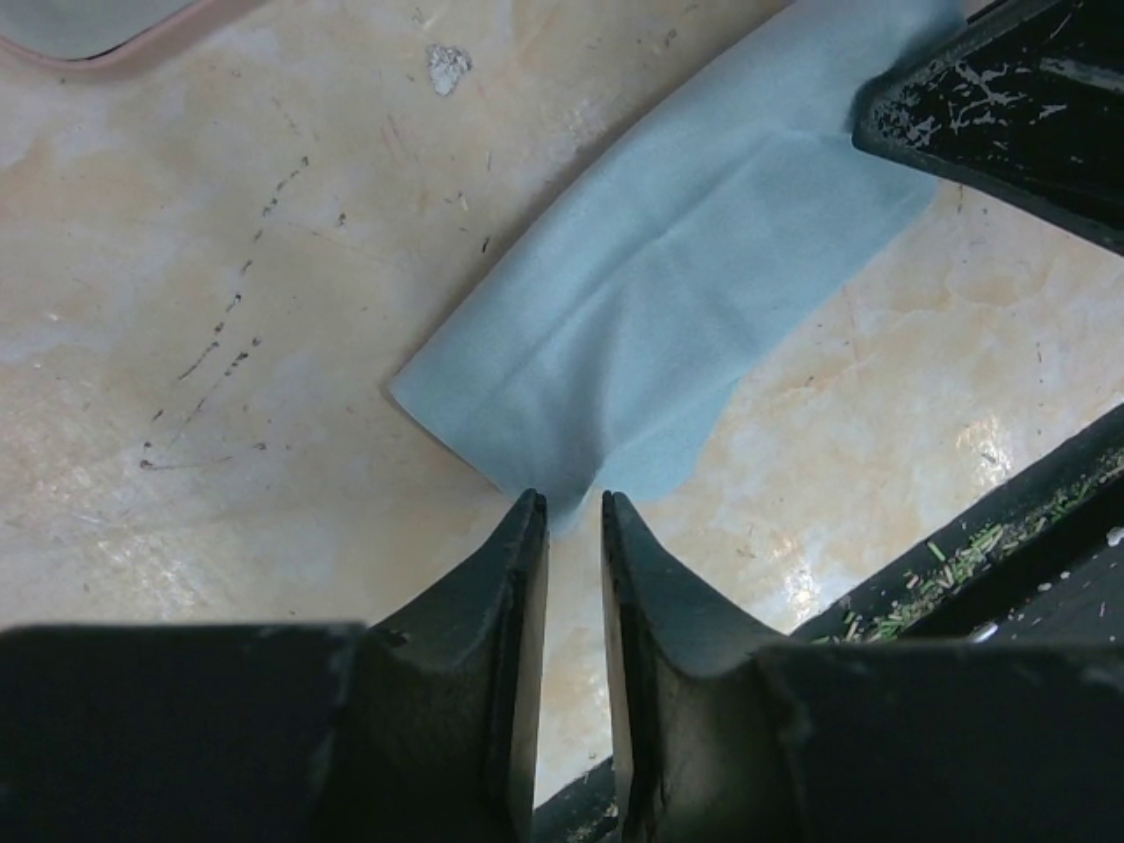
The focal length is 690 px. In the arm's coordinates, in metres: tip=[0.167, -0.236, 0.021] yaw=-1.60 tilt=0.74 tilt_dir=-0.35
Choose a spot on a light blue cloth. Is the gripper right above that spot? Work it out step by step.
Light blue cloth: at (587, 369)
Spot straight below the gripper: (567, 501)
Error right in the picture: about 0.004 m
Error up in the picture: about 0.030 m
Picture right, in the arm's axes = (cos(yaw), sin(yaw)) = (cos(-1.60), sin(-1.60)) = (-0.029, -1.000)
Picture up, in the arm's axes = (-sin(yaw), cos(yaw)) = (1.000, -0.029)
Move = error right * picture right + error up * picture up = 0.004 * (-0.029, -1.000) + 0.030 * (1.000, -0.029) = (0.030, -0.005) m
Target = tip + move = (0.167, -0.236) + (0.030, -0.005) = (0.197, -0.241) m
Distance to move = sqrt(0.030^2 + (-0.005)^2) = 0.030 m
Lined up (within 0.02 m)? 0.030 >= 0.02, so no
